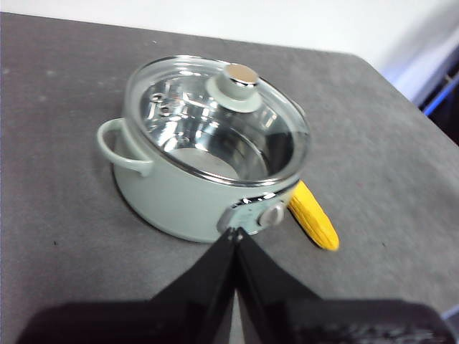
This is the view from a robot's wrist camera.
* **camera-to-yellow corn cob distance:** 49.2 cm
